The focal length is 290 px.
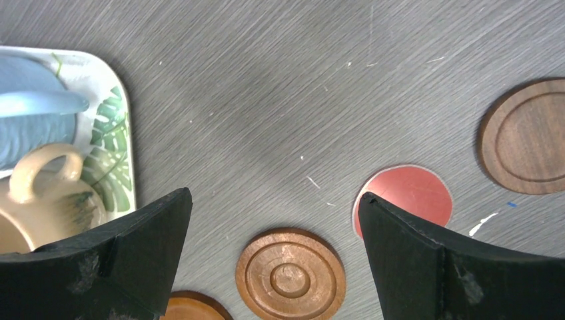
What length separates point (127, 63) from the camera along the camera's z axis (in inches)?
10.33

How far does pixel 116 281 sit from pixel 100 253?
13 mm

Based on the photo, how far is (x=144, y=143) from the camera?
280mm

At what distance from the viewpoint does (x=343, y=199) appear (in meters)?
0.262

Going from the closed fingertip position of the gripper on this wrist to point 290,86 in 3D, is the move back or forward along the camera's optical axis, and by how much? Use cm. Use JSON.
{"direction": "forward", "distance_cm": 9.5}

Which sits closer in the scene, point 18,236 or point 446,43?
point 446,43

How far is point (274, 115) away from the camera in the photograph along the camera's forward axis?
252mm

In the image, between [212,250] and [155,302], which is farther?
[212,250]

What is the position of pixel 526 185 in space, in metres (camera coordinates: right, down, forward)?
(0.197, 0.018, 0.227)

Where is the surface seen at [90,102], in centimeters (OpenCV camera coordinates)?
(-18.0, -5.9, 27.3)

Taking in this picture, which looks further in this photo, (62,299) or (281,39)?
(281,39)

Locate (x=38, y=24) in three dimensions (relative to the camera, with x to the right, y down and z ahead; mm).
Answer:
(-225, -130, 267)

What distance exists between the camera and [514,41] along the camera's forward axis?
8.25 inches

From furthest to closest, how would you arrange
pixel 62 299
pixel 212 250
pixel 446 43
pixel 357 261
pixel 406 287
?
pixel 212 250 > pixel 357 261 > pixel 446 43 > pixel 406 287 > pixel 62 299

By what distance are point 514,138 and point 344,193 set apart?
0.452 ft

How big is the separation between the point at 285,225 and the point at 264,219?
2.1 cm

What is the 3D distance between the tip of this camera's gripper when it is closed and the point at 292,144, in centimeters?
11.4

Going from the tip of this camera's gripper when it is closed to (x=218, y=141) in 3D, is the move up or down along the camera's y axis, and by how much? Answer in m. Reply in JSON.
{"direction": "up", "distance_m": 0.038}

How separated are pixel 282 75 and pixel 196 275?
0.741 ft

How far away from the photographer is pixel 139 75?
0.864 feet

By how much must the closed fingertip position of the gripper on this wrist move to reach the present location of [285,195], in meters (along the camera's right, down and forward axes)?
(0.009, 0.011, 0.120)

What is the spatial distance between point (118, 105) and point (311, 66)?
18.2cm

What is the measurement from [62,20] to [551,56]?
40.5 cm

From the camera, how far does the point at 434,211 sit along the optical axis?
0.250m

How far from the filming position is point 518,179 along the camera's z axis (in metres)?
0.227

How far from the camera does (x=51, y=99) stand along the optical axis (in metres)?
0.212

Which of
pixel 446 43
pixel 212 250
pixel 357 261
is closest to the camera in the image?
pixel 446 43
